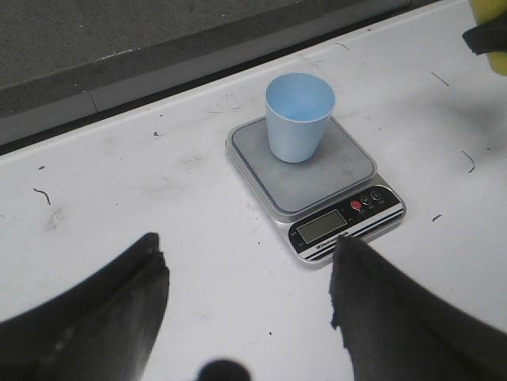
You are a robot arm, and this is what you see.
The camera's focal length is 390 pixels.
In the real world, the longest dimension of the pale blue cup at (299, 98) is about 9.8 centimetres.
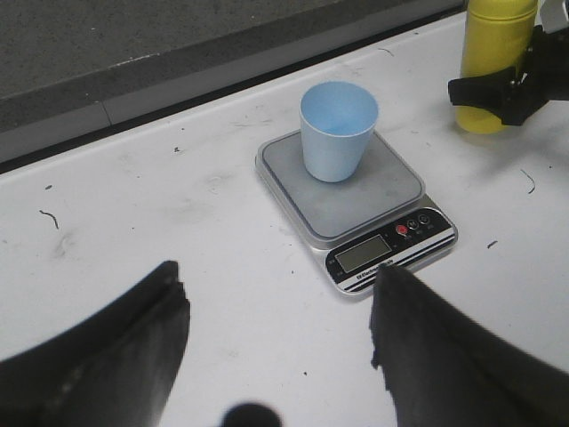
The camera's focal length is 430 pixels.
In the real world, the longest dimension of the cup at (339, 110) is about 9.9 centimetres.
